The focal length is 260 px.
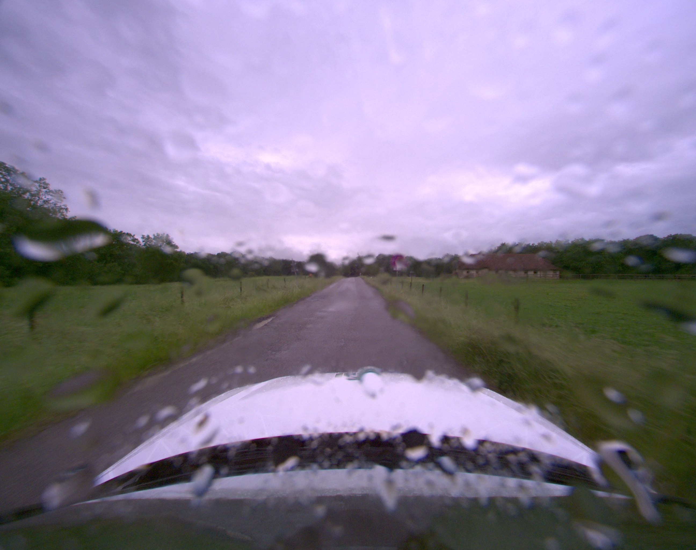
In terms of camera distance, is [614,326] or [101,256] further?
[101,256]

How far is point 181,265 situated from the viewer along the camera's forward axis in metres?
62.1

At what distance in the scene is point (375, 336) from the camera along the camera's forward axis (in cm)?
653

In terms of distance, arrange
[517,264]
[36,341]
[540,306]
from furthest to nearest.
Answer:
[517,264]
[540,306]
[36,341]

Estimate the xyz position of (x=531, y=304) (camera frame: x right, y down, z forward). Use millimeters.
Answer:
(10715, 1838, 15587)

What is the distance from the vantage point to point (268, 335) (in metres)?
6.73

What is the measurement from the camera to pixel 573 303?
16.8 metres

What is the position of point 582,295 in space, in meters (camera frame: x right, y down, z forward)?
(18.03, 1.74, 20.47)

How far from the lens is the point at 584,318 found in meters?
10.7

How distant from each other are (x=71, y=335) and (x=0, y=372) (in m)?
2.40

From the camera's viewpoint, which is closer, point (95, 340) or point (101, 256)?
point (95, 340)

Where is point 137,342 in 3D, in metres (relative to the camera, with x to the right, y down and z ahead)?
(-4.16, 1.32, 5.03)

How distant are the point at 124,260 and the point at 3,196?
46455mm

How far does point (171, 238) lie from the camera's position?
62.5m

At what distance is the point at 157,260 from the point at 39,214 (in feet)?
65.9

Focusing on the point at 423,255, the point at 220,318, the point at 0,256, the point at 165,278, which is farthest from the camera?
the point at 165,278

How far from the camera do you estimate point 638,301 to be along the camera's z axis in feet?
58.2

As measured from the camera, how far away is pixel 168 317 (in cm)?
673

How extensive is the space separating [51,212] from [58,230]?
298cm

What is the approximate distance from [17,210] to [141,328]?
54.1 metres

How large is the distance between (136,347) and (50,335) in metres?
1.88

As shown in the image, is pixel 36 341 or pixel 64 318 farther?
pixel 64 318

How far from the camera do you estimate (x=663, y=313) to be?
501 inches
